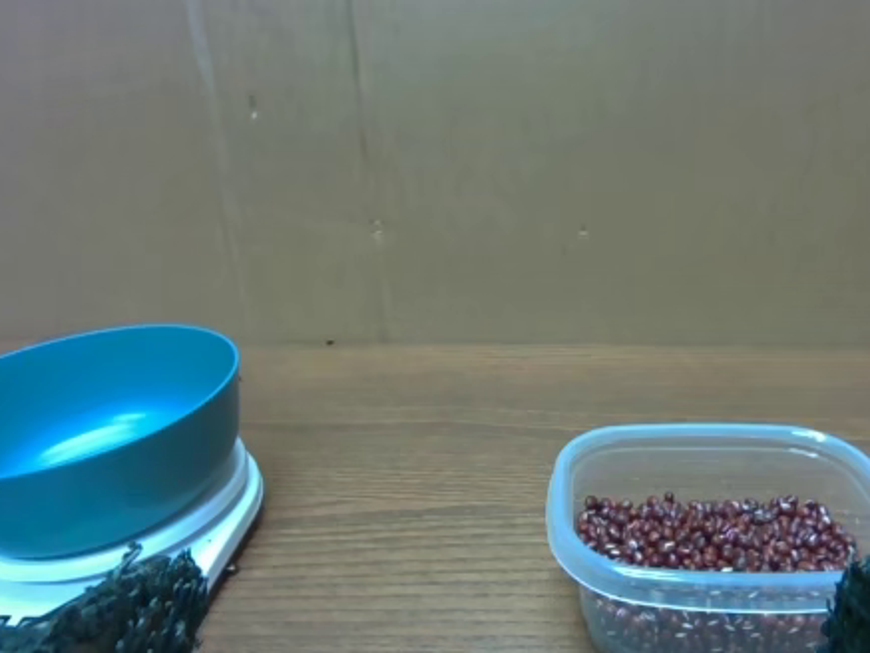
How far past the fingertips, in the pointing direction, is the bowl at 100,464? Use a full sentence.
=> The forward distance from the fingertips along the gripper's pointing direction to the bowl at 100,464 is 17.0 cm.
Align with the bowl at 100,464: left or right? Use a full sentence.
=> From the hand's current position, the bowl at 100,464 is to the left.
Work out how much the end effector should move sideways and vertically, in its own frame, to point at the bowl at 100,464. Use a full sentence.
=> Aligning the claw with the bowl at 100,464 in the tool frame takes 19.2 cm left and 9.5 cm down.
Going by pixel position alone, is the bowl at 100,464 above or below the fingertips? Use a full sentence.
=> In the photo, the bowl at 100,464 is above the fingertips.
